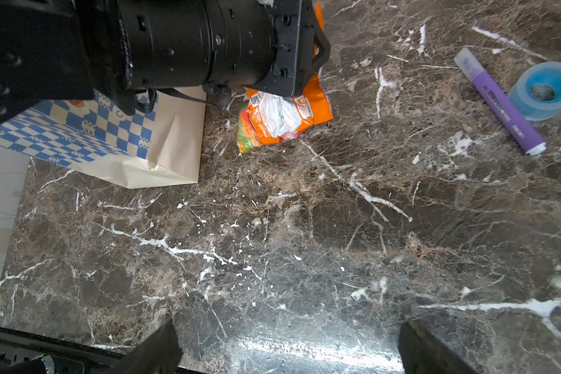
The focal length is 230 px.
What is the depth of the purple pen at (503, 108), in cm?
23.7
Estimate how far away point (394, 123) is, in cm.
28.6
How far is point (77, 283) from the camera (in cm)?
42.6
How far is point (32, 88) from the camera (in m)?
0.10
